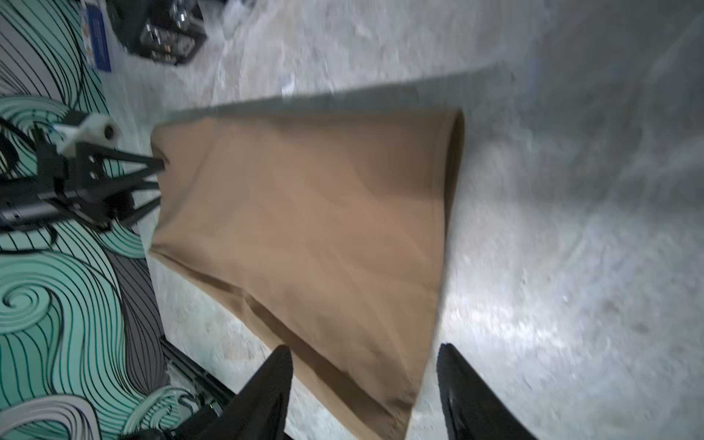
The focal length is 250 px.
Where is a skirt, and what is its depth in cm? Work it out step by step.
Position in the image: (304, 228)
Edges: (301, 382), (307, 114)
Apparent span = √((307 − 301)² + (382 − 114)²) = 268 px
Physical span ≈ 24.6 cm
Depth = focal length × physical span / apparent span = 250 × 24.6 / 268 = 22.9 cm
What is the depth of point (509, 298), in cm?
14.6
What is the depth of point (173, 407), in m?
0.667
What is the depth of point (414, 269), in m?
0.170
